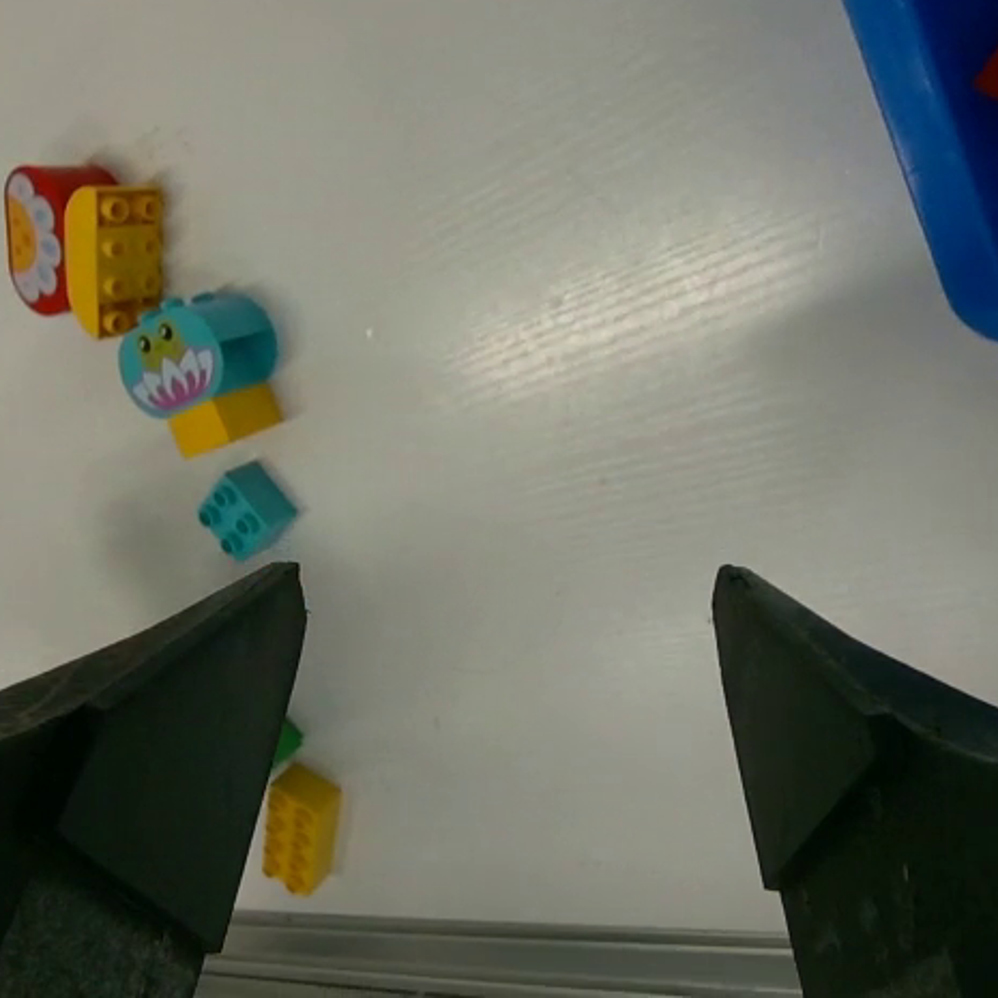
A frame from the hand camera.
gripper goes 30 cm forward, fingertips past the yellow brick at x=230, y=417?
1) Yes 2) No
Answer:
1
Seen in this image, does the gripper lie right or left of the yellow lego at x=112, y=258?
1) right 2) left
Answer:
1
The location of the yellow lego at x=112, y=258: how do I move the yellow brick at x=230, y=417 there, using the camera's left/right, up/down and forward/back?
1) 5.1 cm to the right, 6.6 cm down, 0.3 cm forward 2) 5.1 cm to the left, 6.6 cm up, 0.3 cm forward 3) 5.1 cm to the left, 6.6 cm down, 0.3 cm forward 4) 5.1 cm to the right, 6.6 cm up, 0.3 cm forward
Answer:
2
